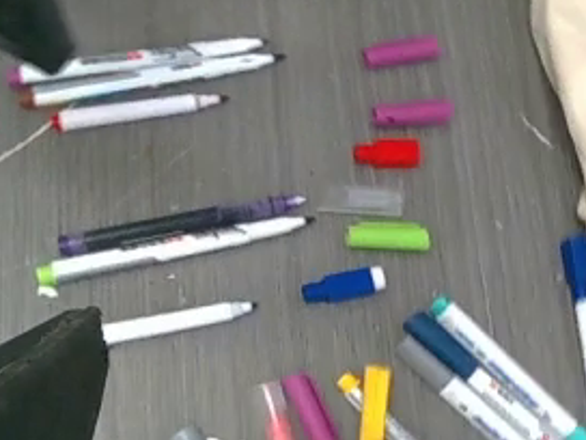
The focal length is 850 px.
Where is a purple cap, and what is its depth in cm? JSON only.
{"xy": [419, 48], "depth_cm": 46.3}
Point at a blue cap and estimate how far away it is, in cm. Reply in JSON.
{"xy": [576, 251], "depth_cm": 44.3}
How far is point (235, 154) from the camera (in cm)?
43.3
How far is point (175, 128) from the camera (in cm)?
43.1
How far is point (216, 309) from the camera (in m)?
0.399
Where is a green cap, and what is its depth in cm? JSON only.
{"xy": [399, 236], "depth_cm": 42.7}
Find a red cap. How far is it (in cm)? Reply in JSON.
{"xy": [391, 154], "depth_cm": 43.9}
